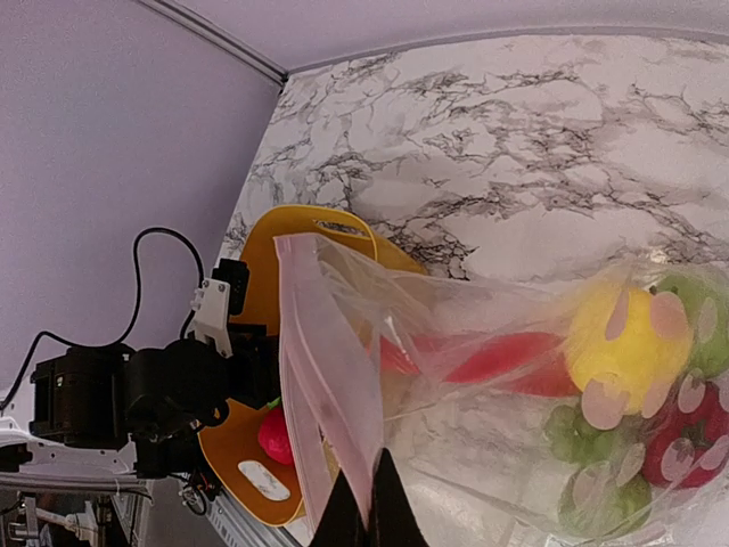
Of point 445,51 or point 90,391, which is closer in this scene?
point 90,391

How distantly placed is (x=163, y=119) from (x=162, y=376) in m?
0.604

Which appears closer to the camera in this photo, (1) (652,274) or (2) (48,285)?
(1) (652,274)

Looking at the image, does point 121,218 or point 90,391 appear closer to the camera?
point 90,391

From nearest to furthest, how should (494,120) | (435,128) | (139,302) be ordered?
(494,120) < (435,128) < (139,302)

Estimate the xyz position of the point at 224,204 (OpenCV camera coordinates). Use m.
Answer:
(-0.277, -0.139, 0.797)

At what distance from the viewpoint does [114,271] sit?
659mm

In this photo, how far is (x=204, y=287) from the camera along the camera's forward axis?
0.367 meters

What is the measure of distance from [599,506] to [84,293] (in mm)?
818

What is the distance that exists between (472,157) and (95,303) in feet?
2.283

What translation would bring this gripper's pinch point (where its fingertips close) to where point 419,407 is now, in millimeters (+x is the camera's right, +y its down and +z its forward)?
(61, 80, 265)

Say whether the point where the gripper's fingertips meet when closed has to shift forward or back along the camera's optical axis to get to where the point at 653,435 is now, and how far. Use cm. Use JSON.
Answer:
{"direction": "forward", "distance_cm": 11.5}

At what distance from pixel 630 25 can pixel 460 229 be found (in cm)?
31.6

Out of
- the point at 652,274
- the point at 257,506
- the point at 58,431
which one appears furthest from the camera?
the point at 257,506

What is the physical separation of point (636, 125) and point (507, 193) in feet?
0.495

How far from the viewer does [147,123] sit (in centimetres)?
64.5

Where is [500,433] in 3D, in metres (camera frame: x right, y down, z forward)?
(0.131, 0.148, 0.318)

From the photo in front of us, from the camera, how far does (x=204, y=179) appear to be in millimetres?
753

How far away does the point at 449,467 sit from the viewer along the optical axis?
33.2 cm

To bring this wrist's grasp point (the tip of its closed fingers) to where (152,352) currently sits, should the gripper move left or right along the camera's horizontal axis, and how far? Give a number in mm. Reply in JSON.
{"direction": "left", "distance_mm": 147}

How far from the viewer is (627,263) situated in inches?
10.88

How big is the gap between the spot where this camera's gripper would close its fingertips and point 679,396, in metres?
0.254

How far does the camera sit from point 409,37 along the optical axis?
52.3cm

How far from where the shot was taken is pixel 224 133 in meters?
0.760

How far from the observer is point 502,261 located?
358 millimetres

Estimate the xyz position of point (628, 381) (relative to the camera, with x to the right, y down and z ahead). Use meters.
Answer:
(0.199, 0.081, 0.232)

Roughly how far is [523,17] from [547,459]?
1.598ft
